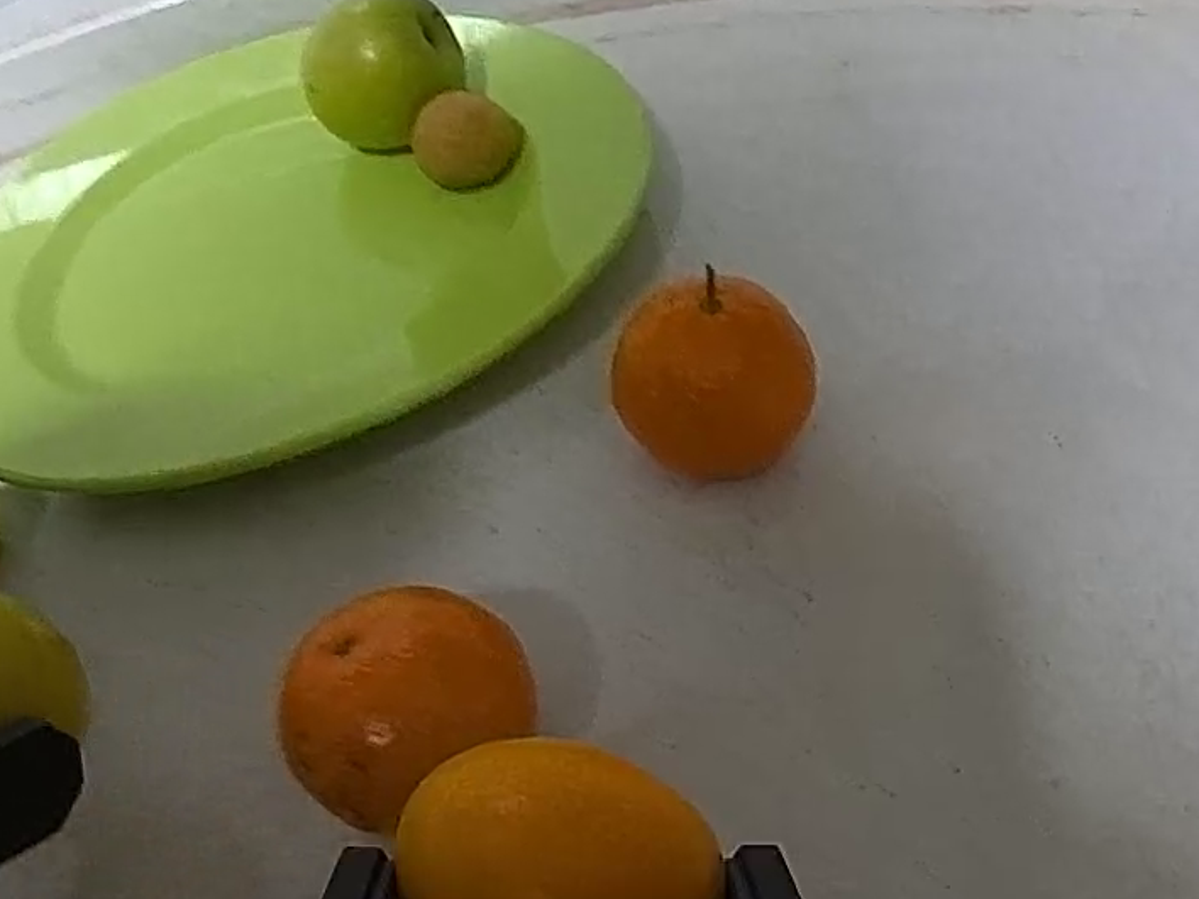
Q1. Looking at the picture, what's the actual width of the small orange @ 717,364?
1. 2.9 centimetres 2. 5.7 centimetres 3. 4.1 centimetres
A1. 3. 4.1 centimetres

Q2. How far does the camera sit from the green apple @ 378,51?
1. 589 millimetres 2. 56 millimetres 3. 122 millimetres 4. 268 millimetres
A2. 4. 268 millimetres

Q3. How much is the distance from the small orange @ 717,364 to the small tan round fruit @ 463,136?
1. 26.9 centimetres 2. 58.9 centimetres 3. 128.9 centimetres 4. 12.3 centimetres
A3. 4. 12.3 centimetres

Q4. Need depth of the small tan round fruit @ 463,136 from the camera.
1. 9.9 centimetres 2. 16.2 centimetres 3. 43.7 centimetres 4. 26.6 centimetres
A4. 4. 26.6 centimetres

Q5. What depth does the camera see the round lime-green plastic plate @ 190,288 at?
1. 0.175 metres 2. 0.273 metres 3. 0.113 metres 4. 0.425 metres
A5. 2. 0.273 metres

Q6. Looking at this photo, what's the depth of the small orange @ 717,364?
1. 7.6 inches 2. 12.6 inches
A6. 1. 7.6 inches

